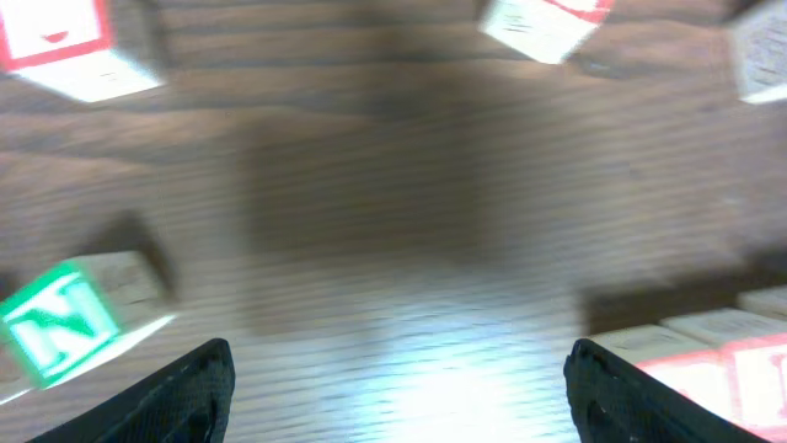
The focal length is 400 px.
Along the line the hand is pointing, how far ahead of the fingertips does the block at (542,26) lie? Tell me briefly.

The axial distance from the jaws to the block at (542,26) is 7.5 cm.

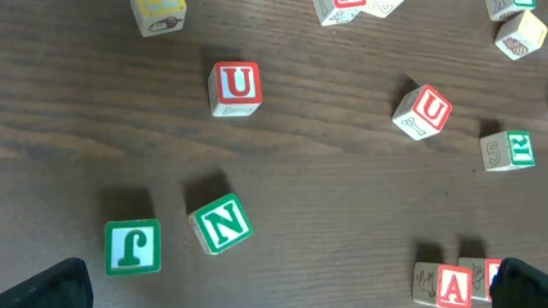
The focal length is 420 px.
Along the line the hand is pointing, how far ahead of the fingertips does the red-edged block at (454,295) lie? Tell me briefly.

The axial distance from the jaws to the red-edged block at (454,295) is 14.8 cm.

